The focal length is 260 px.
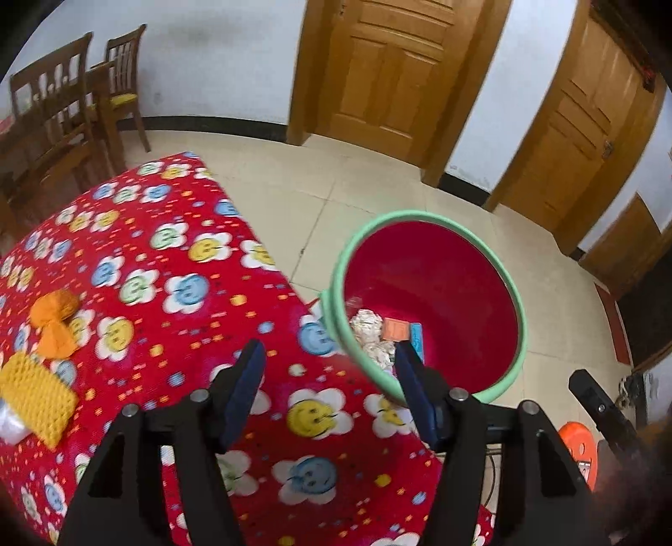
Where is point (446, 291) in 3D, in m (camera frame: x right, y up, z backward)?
(0.185, -0.023, -0.393)

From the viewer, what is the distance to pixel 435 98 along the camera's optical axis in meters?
1.199

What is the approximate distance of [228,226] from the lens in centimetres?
22.6

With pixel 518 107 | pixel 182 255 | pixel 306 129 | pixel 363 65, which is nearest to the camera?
pixel 182 255

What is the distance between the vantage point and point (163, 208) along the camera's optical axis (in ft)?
0.758

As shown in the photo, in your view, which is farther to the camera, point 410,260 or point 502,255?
point 502,255

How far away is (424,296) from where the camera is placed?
43.0 cm

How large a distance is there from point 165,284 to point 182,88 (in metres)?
1.897

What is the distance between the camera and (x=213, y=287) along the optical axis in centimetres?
18.6

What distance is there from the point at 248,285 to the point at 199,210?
113 mm

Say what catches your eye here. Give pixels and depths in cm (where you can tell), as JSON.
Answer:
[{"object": "yellow knitted square", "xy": [35, 398]}, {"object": "orange card", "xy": [395, 330], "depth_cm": 45.3}, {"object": "orange bow", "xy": [55, 318]}]

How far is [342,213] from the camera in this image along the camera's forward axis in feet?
3.766

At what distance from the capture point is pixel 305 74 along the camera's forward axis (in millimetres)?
1089

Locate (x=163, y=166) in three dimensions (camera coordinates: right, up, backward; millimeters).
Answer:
(-234, 153, -276)

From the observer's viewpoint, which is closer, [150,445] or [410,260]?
[150,445]

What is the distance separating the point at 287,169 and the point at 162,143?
100.9cm

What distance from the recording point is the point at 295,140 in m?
1.440

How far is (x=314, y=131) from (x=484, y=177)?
115.9 centimetres
